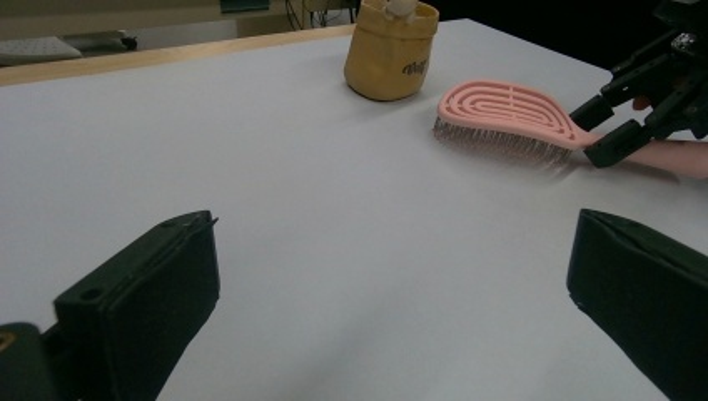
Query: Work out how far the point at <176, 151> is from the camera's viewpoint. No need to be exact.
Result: 0.25 meters
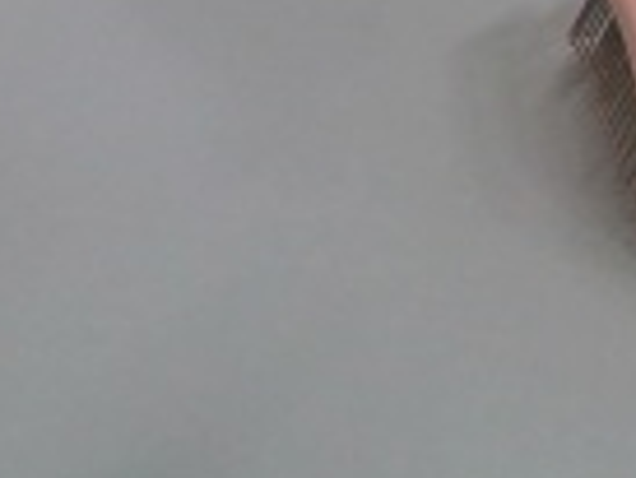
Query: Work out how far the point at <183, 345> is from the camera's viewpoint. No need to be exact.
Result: 0.21 meters
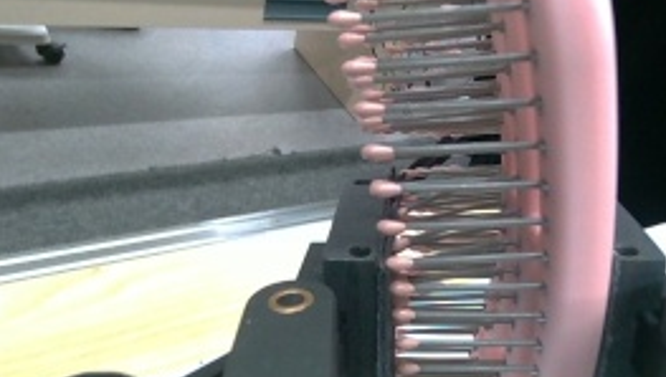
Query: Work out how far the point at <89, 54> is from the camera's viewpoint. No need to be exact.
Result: 1.78 meters
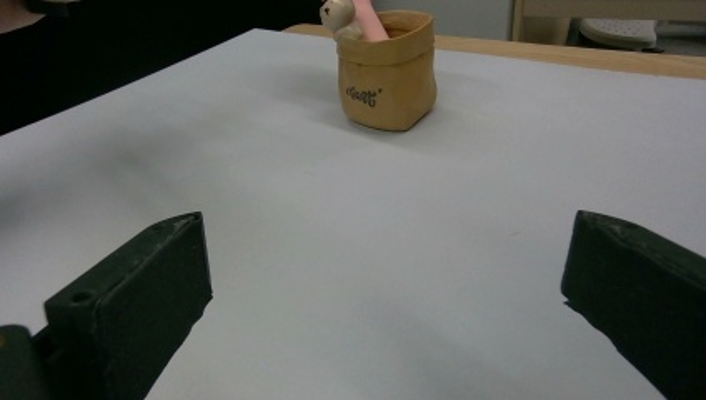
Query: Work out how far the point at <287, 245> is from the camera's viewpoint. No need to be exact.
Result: 0.23 meters
